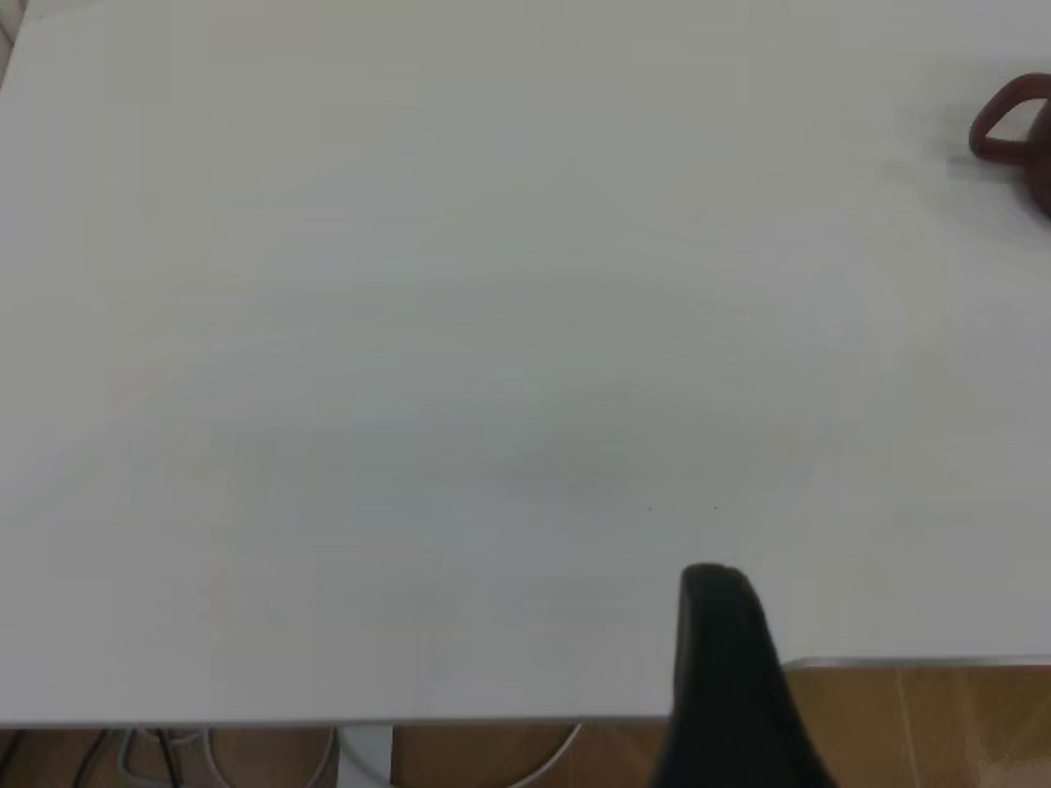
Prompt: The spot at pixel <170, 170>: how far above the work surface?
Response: 0 mm.

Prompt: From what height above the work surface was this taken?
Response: 474 mm.

